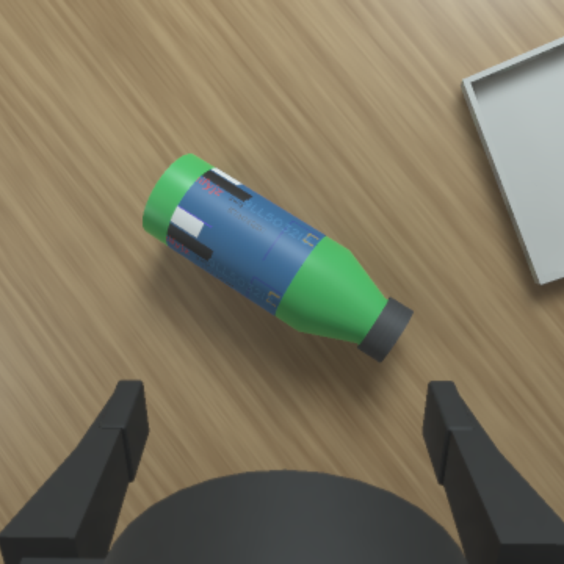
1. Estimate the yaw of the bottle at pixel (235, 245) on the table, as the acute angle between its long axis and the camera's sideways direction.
Around 32°.
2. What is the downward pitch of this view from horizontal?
Around 79°.
